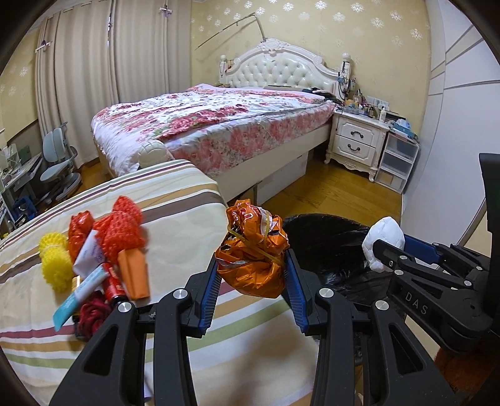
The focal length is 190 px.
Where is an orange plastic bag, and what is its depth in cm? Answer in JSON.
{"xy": [249, 257], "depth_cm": 10.6}
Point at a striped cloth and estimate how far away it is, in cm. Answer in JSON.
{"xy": [254, 357], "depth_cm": 11.7}
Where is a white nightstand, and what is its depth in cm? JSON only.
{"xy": [356, 137], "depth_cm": 143.3}
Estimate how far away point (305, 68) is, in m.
1.648
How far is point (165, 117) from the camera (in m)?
0.706
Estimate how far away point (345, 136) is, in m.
1.496
